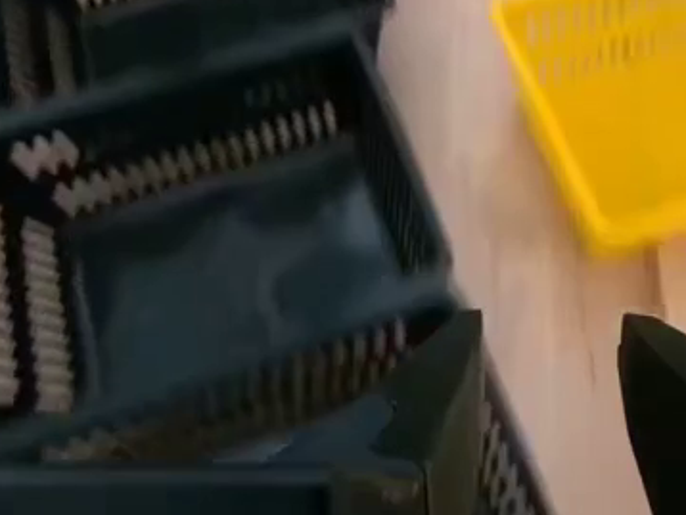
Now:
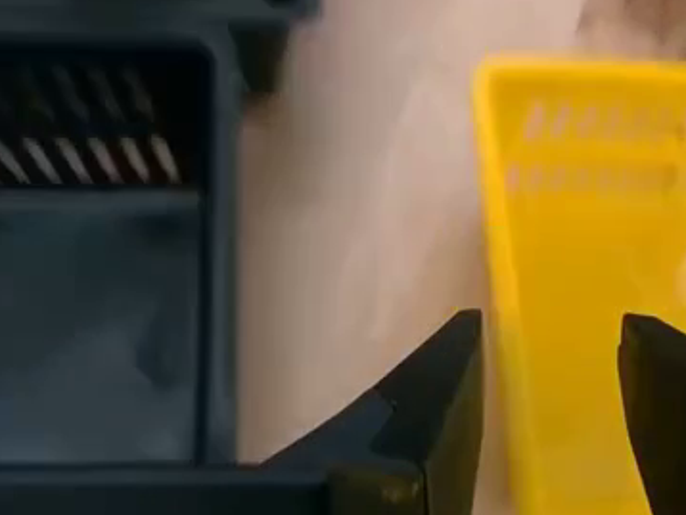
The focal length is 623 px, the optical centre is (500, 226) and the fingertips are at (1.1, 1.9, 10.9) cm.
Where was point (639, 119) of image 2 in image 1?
[601, 11]
